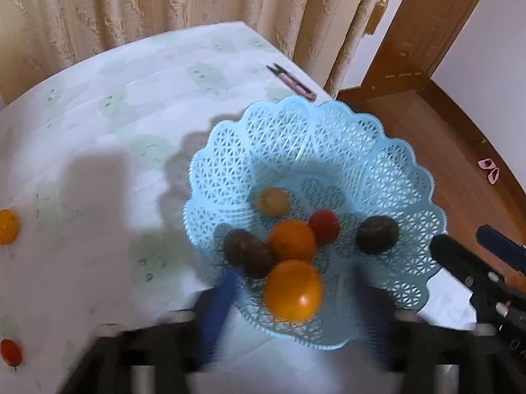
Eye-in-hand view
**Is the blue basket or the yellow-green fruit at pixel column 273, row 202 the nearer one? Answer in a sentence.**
I'd say the yellow-green fruit.

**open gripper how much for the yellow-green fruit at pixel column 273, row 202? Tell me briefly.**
29 mm

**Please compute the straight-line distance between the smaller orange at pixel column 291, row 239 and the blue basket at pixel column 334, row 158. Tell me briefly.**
roughly 111 mm

